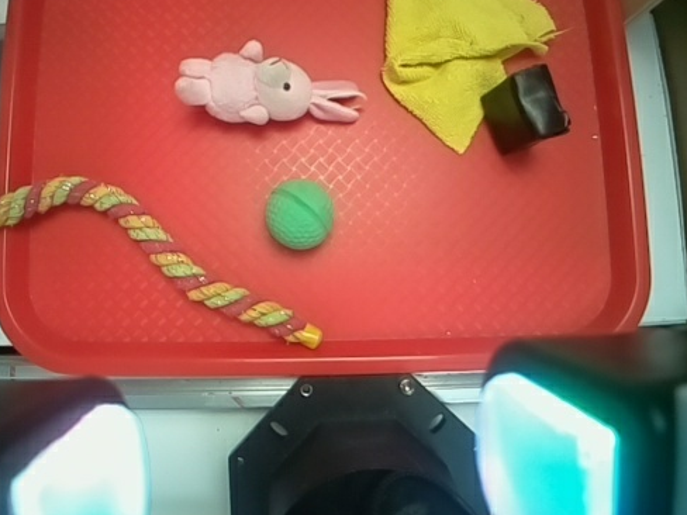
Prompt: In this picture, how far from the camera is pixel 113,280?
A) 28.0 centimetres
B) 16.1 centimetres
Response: A) 28.0 centimetres

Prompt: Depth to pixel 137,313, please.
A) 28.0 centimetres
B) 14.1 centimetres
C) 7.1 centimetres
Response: A) 28.0 centimetres

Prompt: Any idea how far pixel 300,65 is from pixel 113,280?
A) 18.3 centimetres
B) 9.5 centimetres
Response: A) 18.3 centimetres

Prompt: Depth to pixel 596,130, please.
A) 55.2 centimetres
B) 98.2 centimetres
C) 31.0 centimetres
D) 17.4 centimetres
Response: C) 31.0 centimetres

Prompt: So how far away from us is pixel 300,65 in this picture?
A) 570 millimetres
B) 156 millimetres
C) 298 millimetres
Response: C) 298 millimetres

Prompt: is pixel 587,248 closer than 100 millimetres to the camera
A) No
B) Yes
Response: A) No

